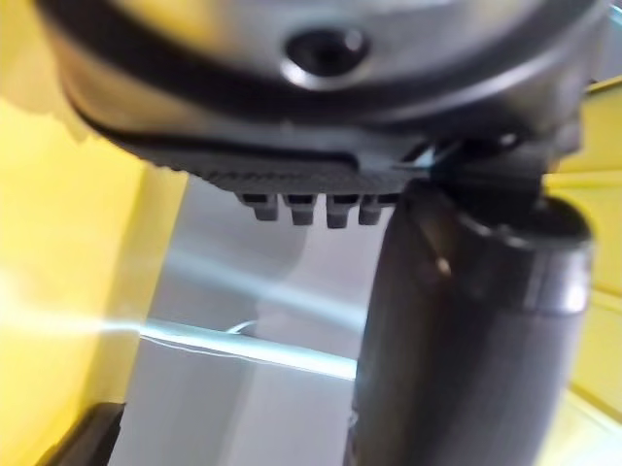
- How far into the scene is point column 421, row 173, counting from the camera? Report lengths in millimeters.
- 64 millimeters
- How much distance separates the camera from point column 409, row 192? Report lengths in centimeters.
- 6.2 centimeters
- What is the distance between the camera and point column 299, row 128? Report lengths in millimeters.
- 50 millimeters
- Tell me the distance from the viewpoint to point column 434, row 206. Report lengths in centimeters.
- 5.5 centimeters
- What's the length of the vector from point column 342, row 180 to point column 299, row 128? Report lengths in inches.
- 1.0 inches
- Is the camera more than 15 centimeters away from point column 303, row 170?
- no
